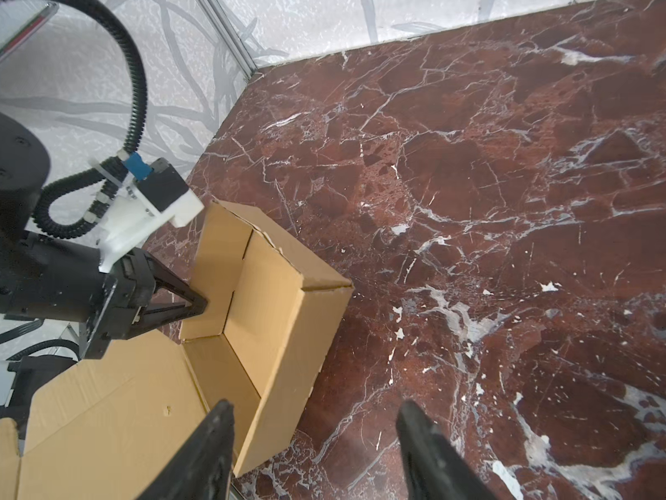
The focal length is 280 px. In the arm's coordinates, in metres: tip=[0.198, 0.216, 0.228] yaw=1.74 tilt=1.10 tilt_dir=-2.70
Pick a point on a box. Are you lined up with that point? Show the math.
Box: at (256, 341)
Going straight down, the gripper lands at: (420, 431)
Gap right in the picture ~ -0.143 m
Gap up in the picture ~ 0.081 m
Picture right, in the arm's axes = (cos(yaw), sin(yaw)) = (cos(1.74), sin(1.74)) = (-0.168, 0.986)
Picture up, in the arm's axes = (-sin(yaw), cos(yaw)) = (-0.986, -0.168)
Move = gap right * picture right + gap up * picture up = -0.143 * (-0.168, 0.986) + 0.081 * (-0.986, -0.168) = (-0.056, -0.155) m
New position = tip + move = (0.198, 0.216) + (-0.056, -0.155) = (0.142, 0.061) m
Length of the move = sqrt((-0.056)**2 + (-0.155)**2) = 0.165 m
Lined up (within 0.02 m)? 0.165 >= 0.02, so no
